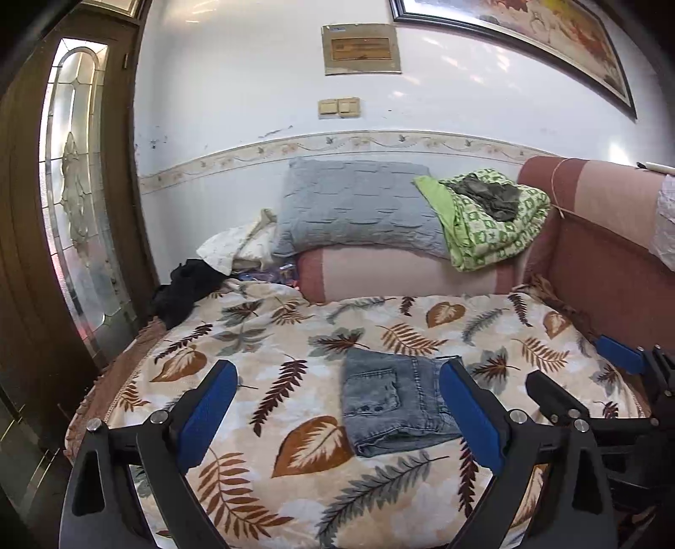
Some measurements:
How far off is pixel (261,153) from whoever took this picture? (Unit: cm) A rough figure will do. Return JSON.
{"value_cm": 98}
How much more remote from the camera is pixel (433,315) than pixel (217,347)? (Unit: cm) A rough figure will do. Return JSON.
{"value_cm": 12}
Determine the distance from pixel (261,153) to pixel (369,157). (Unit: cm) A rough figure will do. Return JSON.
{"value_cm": 46}
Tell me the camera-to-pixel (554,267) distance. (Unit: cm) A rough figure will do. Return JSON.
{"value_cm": 74}
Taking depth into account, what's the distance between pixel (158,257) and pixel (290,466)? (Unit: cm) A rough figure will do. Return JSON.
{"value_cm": 131}
